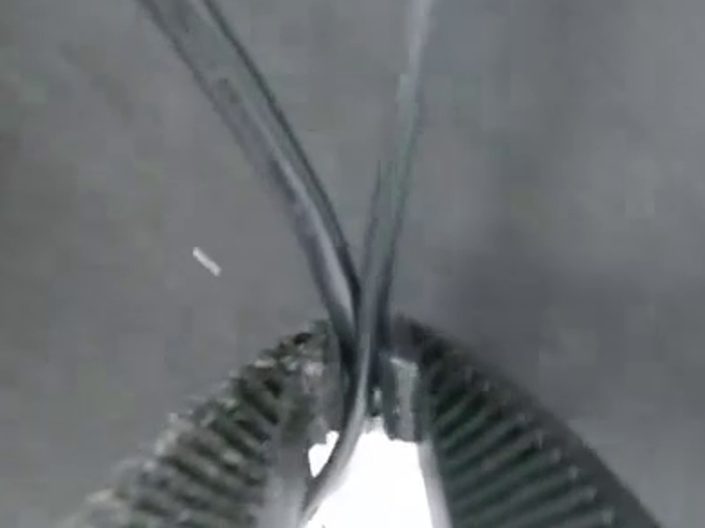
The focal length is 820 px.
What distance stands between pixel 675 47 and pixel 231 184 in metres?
0.08

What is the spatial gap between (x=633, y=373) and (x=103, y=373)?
10.3 centimetres

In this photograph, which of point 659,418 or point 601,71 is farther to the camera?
point 659,418

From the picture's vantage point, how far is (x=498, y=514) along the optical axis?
3.60 inches

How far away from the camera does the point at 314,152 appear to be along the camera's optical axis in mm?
142

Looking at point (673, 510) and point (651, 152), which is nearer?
point (651, 152)

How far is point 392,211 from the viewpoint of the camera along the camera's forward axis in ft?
0.47

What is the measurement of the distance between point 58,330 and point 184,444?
0.223ft

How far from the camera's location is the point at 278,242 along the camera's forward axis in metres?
0.15

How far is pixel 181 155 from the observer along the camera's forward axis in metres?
0.14

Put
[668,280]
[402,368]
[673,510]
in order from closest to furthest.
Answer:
[402,368] → [668,280] → [673,510]

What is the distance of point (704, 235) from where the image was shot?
0.474 ft

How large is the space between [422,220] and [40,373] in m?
0.08

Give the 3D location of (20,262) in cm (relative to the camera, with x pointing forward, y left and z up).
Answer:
(15.4, 6.0, 0.0)

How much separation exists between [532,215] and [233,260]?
55 mm

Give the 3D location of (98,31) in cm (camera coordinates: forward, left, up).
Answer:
(13.6, 4.1, 3.8)

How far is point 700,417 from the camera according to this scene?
0.526ft

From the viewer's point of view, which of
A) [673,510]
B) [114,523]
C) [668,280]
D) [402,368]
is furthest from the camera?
[673,510]

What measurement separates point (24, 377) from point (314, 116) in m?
0.08

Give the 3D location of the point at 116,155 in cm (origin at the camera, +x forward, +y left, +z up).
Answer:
(14.5, 4.1, 1.9)

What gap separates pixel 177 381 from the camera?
0.16 metres

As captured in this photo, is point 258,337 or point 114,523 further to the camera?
point 258,337

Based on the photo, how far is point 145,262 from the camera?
0.15 metres
